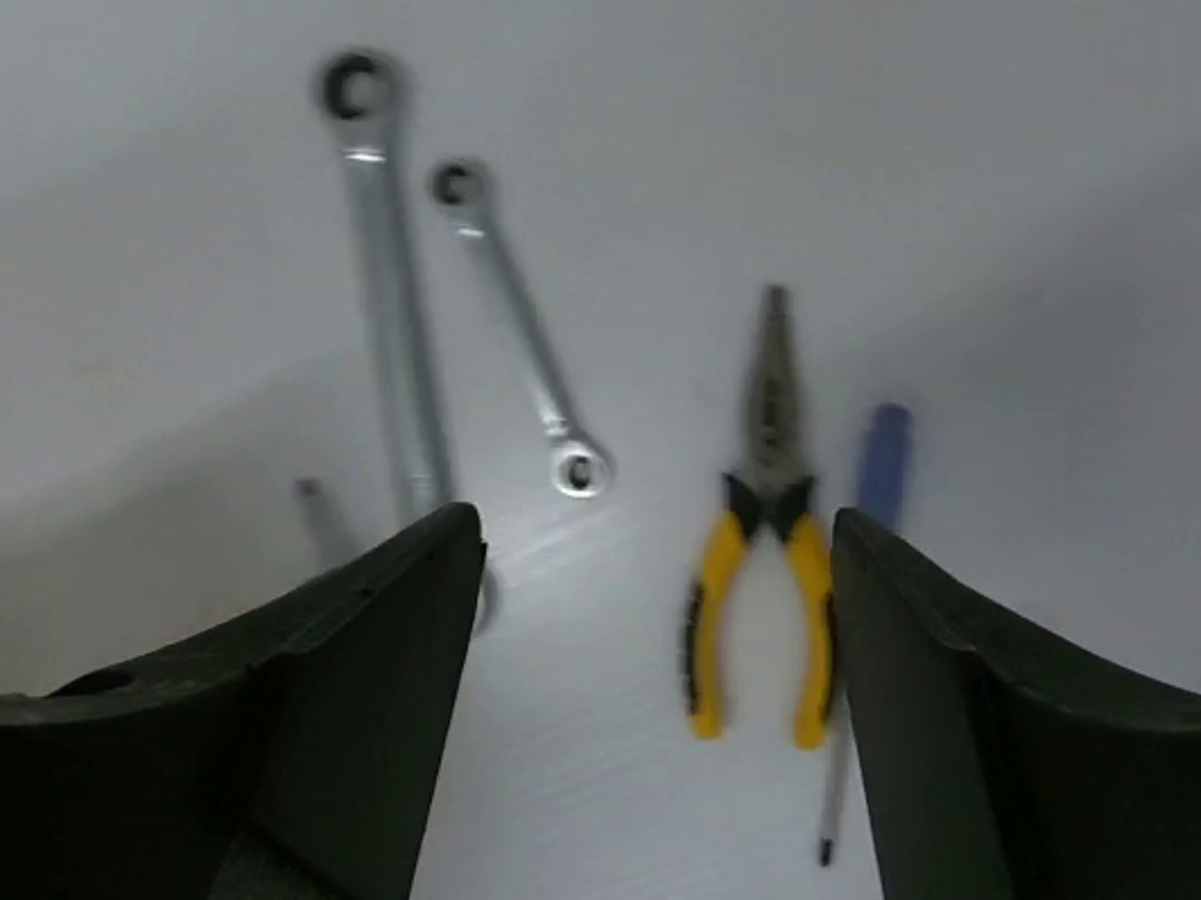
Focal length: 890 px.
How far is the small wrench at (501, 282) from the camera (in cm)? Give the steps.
True span ≈ 14.7 cm
Opposite edges: (449, 160), (591, 495)
Span in pixels = √((591 − 449)² + (495 − 160)²) = 364 px
Depth = focal length × true span / span in pixels = 890 × 14.7 / 364 = 35.9 cm
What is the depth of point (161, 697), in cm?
7.0
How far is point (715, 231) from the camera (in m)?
0.346
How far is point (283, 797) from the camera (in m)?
0.079
